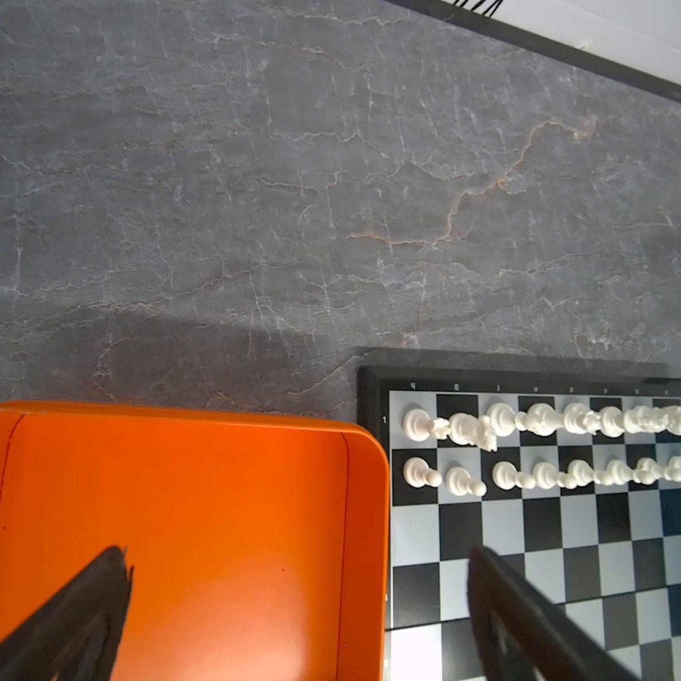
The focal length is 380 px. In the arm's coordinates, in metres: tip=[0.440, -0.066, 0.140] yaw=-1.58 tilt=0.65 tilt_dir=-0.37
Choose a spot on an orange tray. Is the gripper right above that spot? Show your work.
Orange tray: at (240, 504)
Going straight down, the gripper lands at: (237, 473)
Error right in the picture ~ 0.003 m
Error up in the picture ~ -0.017 m
Picture right, in the arm's axes = (cos(yaw), sin(yaw)) = (cos(-1.58), sin(-1.58)) = (-0.009, -1.000)
Picture up, in the arm's axes = (-sin(yaw), cos(yaw)) = (1.000, -0.009)
Move = error right * picture right + error up * picture up = 0.003 * (-0.009, -1.000) + (-0.017) * (1.000, -0.009) = (-0.017, -0.003) m
Target = tip + move = (0.440, -0.066) + (-0.017, -0.003) = (0.423, -0.069) m
Length of the move = sqrt((-0.017)**2 + (-0.003)**2) = 0.017 m
Lined up (within 0.02 m)? 0.017 < 0.02, so yes
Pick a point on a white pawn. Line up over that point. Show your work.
White pawn: at (422, 476)
Going straight down, the gripper lands at: (237, 473)
Error right in the picture ~ 0.102 m
Error up in the picture ~ -0.002 m
Picture right, in the arm's axes = (cos(yaw), sin(yaw)) = (cos(-1.58), sin(-1.58)) = (-0.009, -1.000)
Picture up, in the arm's axes = (-sin(yaw), cos(yaw)) = (1.000, -0.009)
Move = error right * picture right + error up * picture up = 0.102 * (-0.009, -1.000) + (-0.002) * (1.000, -0.009) = (-0.003, -0.102) m
Target = tip + move = (0.440, -0.066) + (-0.003, -0.102) = (0.437, -0.168) m
Length of the move = sqrt((-0.003)**2 + (-0.102)**2) = 0.102 m
Lined up before moving (within 0.02 m)? 0.102 >= 0.02, so no
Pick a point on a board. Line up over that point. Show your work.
Board: at (607, 549)
Going straight down, the gripper lands at: (237, 473)
Error right in the picture ~ 0.256 m
Error up in the picture ~ -0.058 m
Picture right, in the arm's axes = (cos(yaw), sin(yaw)) = (cos(-1.58), sin(-1.58)) = (-0.009, -1.000)
Picture up, in the arm's axes = (-sin(yaw), cos(yaw)) = (1.000, -0.009)
Move = error right * picture right + error up * picture up = 0.256 * (-0.009, -1.000) + (-0.058) * (1.000, -0.009) = (-0.060, -0.255) m
Target = tip + move = (0.440, -0.066) + (-0.060, -0.255) = (0.380, -0.321) m
Length of the move = sqrt((-0.060)**2 + (-0.255)**2) = 0.262 m
Lined up before moving (within 0.02 m)? 0.262 >= 0.02, so no
